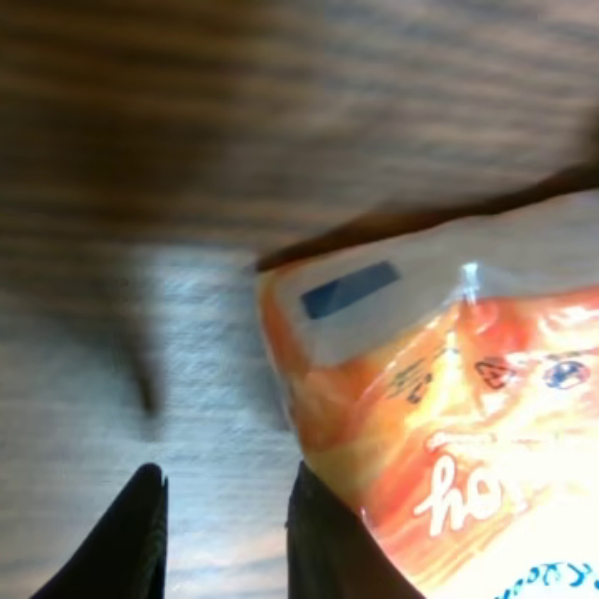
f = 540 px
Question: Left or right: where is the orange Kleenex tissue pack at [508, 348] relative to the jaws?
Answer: right

